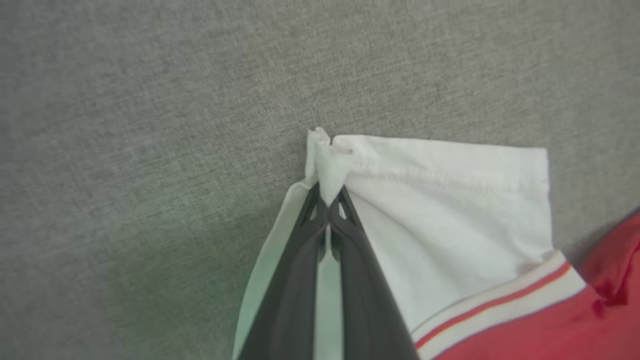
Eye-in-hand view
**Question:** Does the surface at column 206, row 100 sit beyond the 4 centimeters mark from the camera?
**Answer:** Yes.

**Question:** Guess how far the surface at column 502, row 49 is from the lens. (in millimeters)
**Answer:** 95 millimeters.

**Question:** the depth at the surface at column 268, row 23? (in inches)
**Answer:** 3.2 inches.

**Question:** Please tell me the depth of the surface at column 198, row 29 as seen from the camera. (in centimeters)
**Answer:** 7.9 centimeters.

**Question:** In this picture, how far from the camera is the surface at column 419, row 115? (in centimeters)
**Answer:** 9.3 centimeters.

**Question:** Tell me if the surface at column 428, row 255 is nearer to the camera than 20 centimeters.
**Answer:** Yes.

